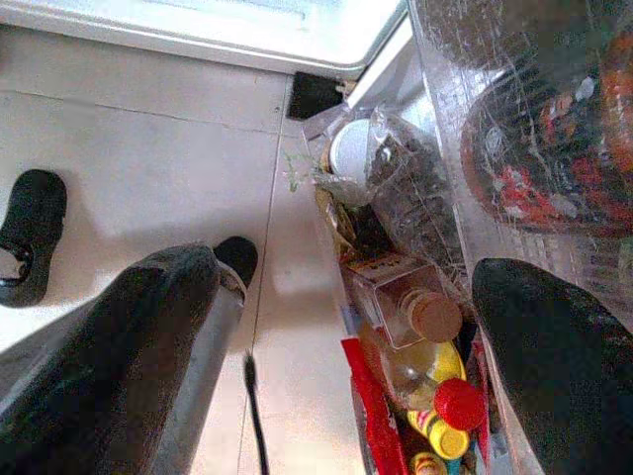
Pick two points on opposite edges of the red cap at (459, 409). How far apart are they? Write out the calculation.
True span ≈ 3.0 cm
Edge pixels: (459, 378), (459, 429)
Apparent span = 429 - 378 = 51 px
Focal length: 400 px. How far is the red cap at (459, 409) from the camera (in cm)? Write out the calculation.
Distance from the camera = focal length * true span / apparent span = 400 * 3.0 / 51 = 23.5 cm
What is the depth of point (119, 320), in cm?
6.4
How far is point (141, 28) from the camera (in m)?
0.423
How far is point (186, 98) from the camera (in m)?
0.596
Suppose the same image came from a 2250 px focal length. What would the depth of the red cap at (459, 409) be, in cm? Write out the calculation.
Distance from the camera = focal length * true span / apparent span = 2250 * 3.0 / 51 = 132.4 cm
